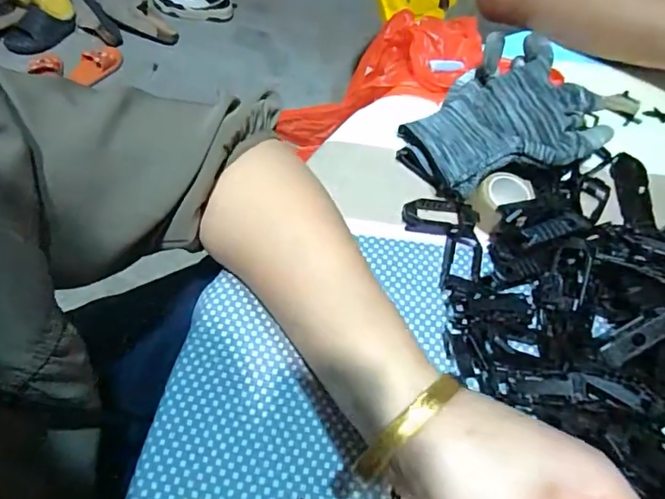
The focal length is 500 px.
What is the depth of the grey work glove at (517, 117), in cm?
36.9
